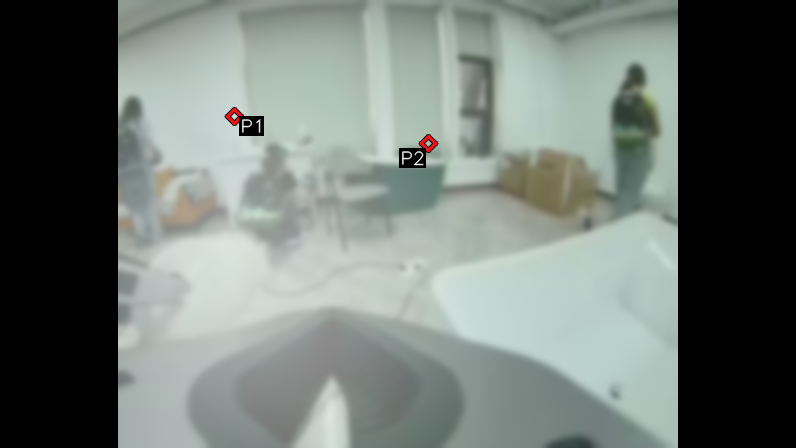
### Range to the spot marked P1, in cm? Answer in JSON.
{"estimate_cm": 199}

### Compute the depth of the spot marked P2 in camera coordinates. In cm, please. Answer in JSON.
{"estimate_cm": 301}

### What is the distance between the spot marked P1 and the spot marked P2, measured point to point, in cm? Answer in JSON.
{"estimate_cm": 253}

